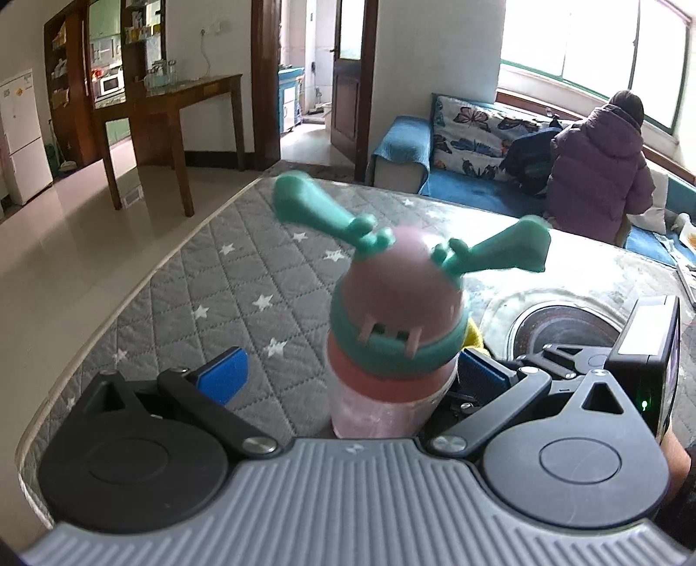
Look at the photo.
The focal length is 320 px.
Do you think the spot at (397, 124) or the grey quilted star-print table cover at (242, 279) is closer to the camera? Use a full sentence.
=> Of the spot at (397, 124) and the grey quilted star-print table cover at (242, 279), nearest the camera position is the grey quilted star-print table cover at (242, 279).
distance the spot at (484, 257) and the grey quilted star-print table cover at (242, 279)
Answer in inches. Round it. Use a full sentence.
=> The straight-line distance between the spot at (484, 257) and the grey quilted star-print table cover at (242, 279) is 15 inches.
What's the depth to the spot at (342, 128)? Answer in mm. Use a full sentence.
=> Along the camera's viewing axis, the spot at (342, 128) is 2746 millimeters out.
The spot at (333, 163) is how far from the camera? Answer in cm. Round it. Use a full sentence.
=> The spot at (333, 163) has a depth from the camera of 262 centimeters.
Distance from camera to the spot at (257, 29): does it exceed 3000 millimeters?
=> No.
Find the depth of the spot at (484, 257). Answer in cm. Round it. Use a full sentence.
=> The estimated depth of the spot at (484, 257) from the camera is 11 centimeters.
